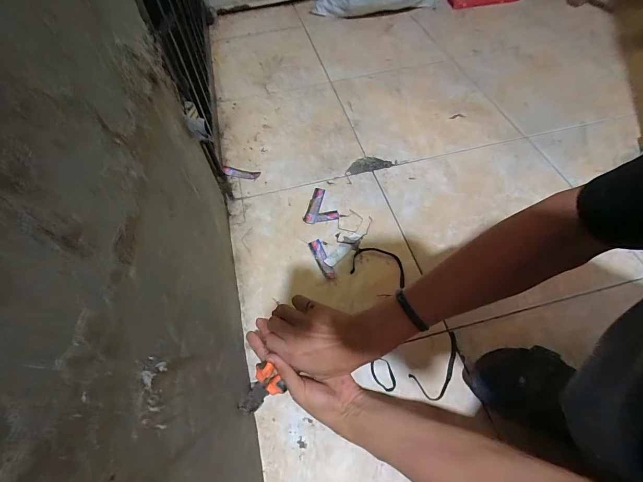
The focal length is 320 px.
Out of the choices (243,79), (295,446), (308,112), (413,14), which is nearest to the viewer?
(295,446)

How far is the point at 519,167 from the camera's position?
0.742 m

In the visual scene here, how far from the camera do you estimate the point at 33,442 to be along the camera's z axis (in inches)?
5.11

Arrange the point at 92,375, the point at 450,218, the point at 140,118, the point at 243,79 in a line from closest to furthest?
the point at 92,375 < the point at 140,118 < the point at 450,218 < the point at 243,79

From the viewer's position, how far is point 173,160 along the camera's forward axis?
14.86 inches

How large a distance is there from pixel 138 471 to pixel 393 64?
1175mm

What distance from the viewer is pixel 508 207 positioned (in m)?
0.657

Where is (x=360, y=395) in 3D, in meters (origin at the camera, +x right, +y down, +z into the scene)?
(0.051, 0.204, 0.421)

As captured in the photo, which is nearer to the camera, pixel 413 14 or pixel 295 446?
pixel 295 446

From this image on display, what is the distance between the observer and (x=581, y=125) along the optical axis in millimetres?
825

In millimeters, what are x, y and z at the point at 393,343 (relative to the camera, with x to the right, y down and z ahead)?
(88, 126, 393)

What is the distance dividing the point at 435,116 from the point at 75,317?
899mm

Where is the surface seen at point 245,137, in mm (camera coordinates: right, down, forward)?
(-204, -277, 853)

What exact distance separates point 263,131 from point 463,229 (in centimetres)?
56.0

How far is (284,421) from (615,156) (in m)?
0.899

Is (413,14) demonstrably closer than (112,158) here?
No

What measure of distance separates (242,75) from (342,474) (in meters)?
1.067

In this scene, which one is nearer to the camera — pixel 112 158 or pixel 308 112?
pixel 112 158

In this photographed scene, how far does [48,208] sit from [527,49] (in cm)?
134.3

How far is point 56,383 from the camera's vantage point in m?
0.148

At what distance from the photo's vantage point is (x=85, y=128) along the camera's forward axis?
208mm

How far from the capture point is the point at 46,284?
0.156 metres

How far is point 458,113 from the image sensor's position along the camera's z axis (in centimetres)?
86.3
